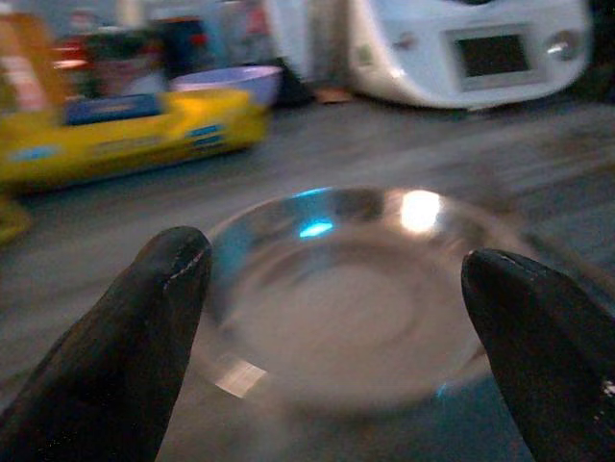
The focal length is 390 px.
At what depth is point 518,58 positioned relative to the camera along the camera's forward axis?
45.9 centimetres

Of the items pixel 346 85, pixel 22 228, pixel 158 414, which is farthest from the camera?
pixel 346 85

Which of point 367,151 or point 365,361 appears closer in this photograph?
point 365,361

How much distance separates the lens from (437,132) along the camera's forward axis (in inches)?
16.48

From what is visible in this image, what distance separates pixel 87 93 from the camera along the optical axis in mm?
487

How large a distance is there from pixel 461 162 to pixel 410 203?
5.55 inches

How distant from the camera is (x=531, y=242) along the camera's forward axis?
227 mm

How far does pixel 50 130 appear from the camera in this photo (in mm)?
327

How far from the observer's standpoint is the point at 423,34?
45.8 centimetres

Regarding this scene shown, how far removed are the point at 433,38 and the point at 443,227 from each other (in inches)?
13.38

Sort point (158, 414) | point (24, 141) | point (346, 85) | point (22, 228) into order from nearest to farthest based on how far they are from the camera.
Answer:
point (158, 414) → point (22, 228) → point (24, 141) → point (346, 85)

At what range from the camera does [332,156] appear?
378mm

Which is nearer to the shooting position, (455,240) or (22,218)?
(455,240)

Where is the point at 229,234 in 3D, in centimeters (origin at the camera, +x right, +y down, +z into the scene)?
(-4.5, 0.2, 21.2)

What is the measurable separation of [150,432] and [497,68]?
0.508 m

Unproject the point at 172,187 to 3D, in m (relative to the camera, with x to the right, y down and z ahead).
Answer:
(-0.123, -0.038, 0.345)

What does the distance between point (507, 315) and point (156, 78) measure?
0.541 m

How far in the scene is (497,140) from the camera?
0.386 metres

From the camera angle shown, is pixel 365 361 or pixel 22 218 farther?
pixel 22 218

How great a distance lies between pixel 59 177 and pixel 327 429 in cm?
31.2

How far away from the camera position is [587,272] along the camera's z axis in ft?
0.660

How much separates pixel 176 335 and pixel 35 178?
0.321 m

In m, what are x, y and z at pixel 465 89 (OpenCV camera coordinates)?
(0.176, -0.160, 0.441)
